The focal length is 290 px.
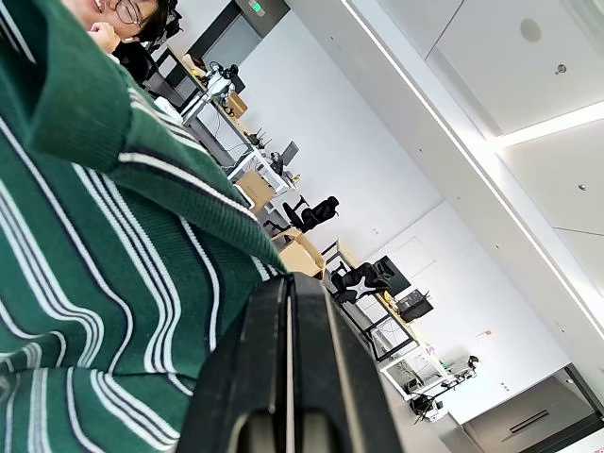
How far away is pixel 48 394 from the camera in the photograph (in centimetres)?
12.1

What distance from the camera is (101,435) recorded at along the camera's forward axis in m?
0.112

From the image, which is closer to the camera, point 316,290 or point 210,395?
point 210,395

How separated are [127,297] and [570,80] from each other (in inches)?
123.19

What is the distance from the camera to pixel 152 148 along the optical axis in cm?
8.7

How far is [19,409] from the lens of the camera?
12.0cm

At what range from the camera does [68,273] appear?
120 millimetres

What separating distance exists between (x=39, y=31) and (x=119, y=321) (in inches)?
4.08

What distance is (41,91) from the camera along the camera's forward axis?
0.283 ft

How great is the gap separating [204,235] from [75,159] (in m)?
0.043

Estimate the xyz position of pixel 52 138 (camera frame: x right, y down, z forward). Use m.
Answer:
(-0.071, -0.032, 0.082)

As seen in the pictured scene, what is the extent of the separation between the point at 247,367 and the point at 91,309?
0.324 feet

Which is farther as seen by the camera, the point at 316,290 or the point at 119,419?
the point at 119,419

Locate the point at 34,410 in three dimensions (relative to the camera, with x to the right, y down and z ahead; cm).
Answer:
(-11.2, 6.8, 11.9)

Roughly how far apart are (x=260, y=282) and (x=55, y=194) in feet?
0.291

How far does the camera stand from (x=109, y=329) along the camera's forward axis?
0.404 ft

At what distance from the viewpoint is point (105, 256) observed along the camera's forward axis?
0.376 feet

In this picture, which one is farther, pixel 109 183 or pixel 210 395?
pixel 109 183

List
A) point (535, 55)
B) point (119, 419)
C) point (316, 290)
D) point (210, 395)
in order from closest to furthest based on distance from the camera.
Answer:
point (210, 395)
point (316, 290)
point (119, 419)
point (535, 55)

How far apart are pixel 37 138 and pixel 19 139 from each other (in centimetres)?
4.4

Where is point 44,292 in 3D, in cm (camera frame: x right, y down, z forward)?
(-11.1, 1.9, 12.4)

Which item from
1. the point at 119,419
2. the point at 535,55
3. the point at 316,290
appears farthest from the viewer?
the point at 535,55

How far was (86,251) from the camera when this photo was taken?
0.116m
